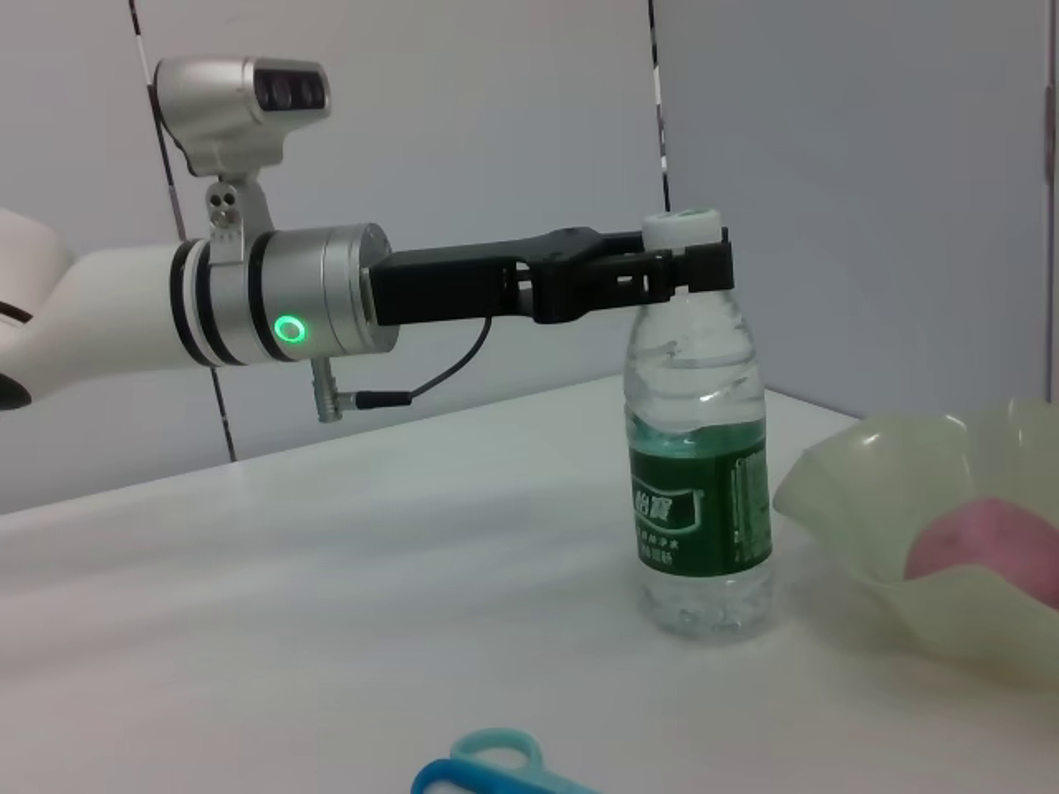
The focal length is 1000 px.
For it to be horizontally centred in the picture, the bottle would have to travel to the left.
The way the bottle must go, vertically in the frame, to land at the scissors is down.
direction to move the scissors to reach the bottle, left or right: right
